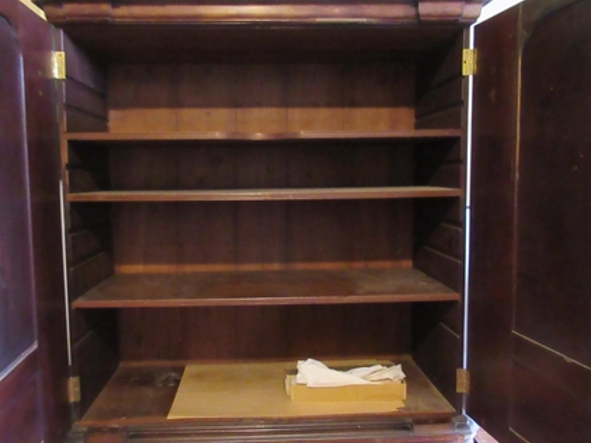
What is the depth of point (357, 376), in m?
1.224
